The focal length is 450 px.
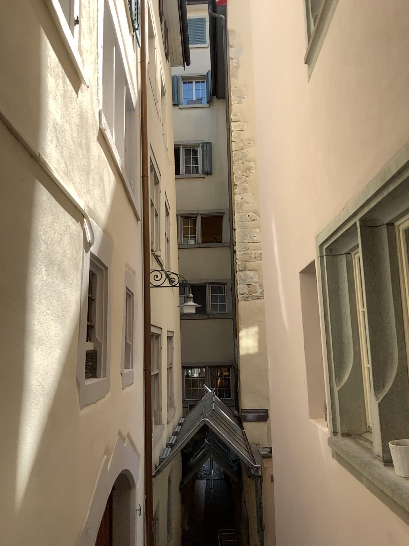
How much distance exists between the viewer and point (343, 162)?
252 cm

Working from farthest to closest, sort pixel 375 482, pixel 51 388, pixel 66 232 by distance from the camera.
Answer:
pixel 66 232 → pixel 51 388 → pixel 375 482

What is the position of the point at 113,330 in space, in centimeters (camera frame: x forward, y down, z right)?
(419, 55, -85)

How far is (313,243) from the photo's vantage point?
336 cm

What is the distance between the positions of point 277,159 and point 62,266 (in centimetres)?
295

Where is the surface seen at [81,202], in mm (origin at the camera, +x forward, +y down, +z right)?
(3092, -468, -847)

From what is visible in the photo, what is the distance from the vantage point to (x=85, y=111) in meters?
3.35

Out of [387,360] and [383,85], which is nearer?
[383,85]

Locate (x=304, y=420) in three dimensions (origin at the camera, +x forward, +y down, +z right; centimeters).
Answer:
(370, 121, 81)

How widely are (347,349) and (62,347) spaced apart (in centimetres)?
176

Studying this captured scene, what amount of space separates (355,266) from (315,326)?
119 centimetres

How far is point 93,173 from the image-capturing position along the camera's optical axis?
12.0 ft

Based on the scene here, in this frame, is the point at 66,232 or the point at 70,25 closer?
the point at 66,232

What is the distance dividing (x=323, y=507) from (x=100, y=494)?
66.7 inches

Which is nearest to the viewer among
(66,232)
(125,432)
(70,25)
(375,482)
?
(375,482)

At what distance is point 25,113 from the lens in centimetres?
211

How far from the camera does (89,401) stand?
3238 millimetres

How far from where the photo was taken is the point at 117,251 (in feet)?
14.6

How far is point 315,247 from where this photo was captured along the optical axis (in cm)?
328

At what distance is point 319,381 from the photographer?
3520 mm

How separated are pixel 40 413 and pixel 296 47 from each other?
3.29m

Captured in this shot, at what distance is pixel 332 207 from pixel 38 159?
1.68 m
